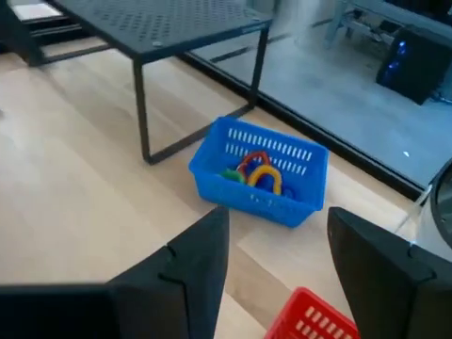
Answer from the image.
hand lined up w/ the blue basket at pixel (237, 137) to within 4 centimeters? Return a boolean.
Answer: false
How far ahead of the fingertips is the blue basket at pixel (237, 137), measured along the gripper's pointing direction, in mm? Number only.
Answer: 313
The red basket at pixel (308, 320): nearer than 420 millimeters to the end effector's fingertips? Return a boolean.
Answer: true
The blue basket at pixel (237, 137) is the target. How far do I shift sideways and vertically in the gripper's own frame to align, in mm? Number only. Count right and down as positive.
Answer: [-33, 53]
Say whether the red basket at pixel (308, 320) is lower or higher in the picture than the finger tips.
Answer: lower
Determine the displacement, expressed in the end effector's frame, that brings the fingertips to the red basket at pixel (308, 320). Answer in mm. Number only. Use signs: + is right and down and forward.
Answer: [37, 163, 107]
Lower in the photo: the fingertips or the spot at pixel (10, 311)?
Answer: the spot at pixel (10, 311)
